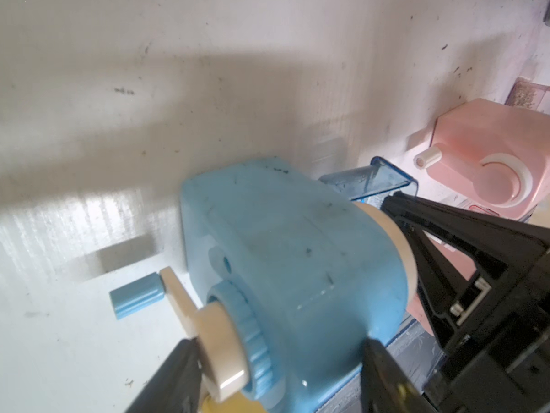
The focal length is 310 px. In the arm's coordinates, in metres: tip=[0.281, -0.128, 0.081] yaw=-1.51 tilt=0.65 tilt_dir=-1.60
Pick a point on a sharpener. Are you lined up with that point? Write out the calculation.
Sharpener: pixel (293, 268)
Going straight down, the gripper lands at: (280, 355)
Offset right in the picture ≈ 0.009 m
Offset up in the picture ≈ 0.026 m
Picture right, in the arm's axes = (cos(yaw), sin(yaw)) = (cos(-1.51), sin(-1.51)) = (0.061, -0.998)
Picture up, in the arm's axes = (-sin(yaw), cos(yaw)) = (0.998, 0.061)
Move = offset right · picture right + offset up · picture up = 0.009 · (0.061, -0.998) + 0.026 · (0.998, 0.061) = (0.026, -0.007) m
Goal = tip + move = (0.281, -0.128) + (0.026, -0.007) = (0.307, -0.135) m
Distance to move = √(0.026² + (-0.007)²) = 0.027 m
Lined up (within 0.02 m)? 0.027 ≥ 0.02, so no
